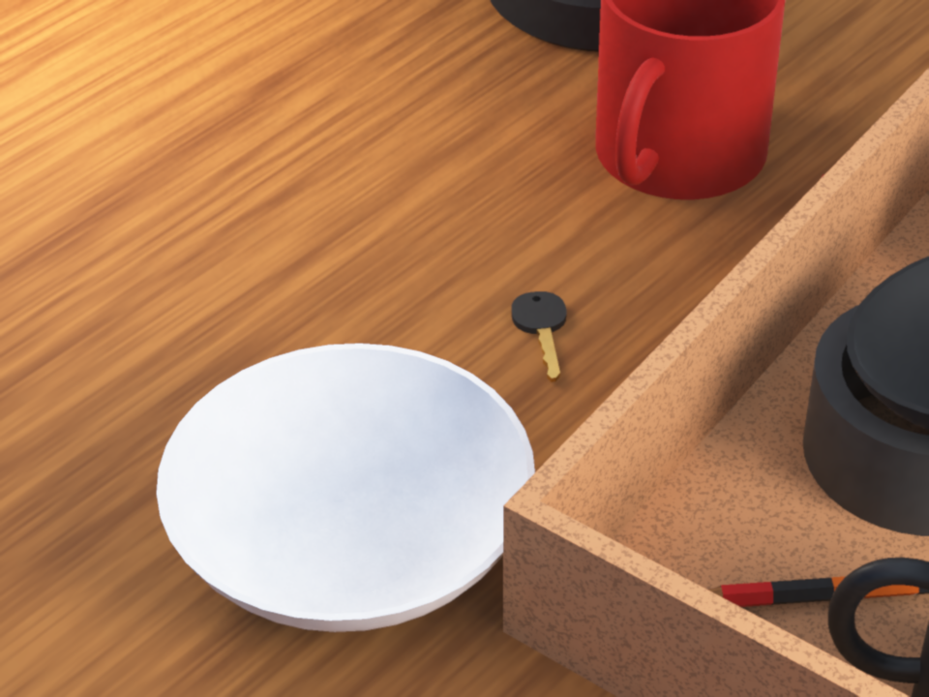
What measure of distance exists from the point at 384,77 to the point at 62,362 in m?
0.263

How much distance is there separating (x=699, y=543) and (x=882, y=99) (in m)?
0.337

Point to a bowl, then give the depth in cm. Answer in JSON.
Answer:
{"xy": [344, 485], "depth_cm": 85.5}

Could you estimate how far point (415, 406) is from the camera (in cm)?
86.3

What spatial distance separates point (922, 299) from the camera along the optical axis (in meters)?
0.856

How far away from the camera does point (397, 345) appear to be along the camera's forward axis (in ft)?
3.036

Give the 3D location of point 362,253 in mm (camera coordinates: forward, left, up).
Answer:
(973, 50, 46)

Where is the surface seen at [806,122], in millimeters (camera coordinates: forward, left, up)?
(1046, -179, 118)

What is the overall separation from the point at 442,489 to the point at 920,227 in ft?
0.955

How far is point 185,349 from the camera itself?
925 millimetres

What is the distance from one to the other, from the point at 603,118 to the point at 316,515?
0.279m

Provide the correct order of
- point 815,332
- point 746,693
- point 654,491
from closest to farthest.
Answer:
1. point 746,693
2. point 654,491
3. point 815,332

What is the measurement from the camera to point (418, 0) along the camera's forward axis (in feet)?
3.721

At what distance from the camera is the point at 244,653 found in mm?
795

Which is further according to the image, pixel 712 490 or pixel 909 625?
pixel 712 490

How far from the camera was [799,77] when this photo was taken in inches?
42.32

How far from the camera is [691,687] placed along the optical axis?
743 mm

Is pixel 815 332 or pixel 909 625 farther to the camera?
pixel 815 332
